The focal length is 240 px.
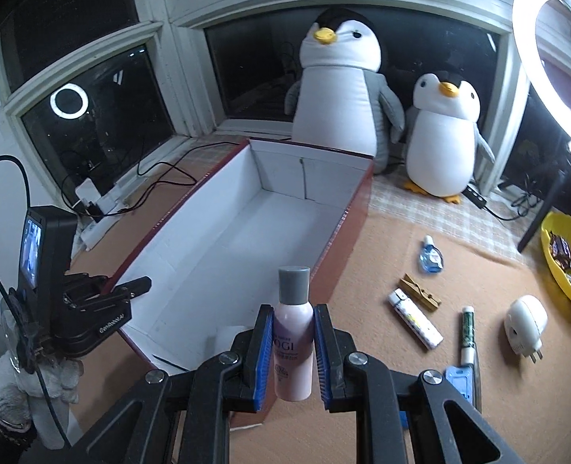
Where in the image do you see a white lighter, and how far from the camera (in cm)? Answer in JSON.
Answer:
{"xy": [414, 318], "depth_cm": 22.9}

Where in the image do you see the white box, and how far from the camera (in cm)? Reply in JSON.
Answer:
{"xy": [228, 227], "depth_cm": 37.0}

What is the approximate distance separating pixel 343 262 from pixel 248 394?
233mm

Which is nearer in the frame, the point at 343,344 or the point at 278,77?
the point at 343,344

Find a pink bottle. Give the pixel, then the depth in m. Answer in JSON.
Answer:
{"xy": [293, 346], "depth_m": 0.103}

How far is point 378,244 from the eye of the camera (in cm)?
31.6

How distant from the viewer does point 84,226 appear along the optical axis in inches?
16.50

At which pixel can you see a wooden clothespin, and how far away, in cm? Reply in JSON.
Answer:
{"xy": [420, 292], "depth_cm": 24.8}

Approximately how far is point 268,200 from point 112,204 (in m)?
0.344

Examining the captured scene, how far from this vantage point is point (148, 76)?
0.475 m

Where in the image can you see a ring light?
(552, 65)

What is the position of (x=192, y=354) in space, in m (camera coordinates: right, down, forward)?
(-0.109, 0.140, 0.244)

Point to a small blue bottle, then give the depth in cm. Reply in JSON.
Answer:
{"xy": [429, 254], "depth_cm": 27.3}

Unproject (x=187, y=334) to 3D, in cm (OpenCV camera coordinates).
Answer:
(-12.0, 12.2, 26.2)

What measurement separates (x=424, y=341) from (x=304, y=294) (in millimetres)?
196

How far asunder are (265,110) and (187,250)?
18.29 inches

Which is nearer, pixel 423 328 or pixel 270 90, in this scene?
pixel 423 328

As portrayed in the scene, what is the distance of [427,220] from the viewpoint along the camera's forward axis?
1.093 ft

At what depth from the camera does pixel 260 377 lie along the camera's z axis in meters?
0.068

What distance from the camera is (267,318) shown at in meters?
0.102

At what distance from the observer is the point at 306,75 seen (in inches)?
13.30

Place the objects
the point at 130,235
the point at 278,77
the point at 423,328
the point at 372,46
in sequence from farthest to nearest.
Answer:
the point at 278,77, the point at 130,235, the point at 372,46, the point at 423,328

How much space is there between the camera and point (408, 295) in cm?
25.8
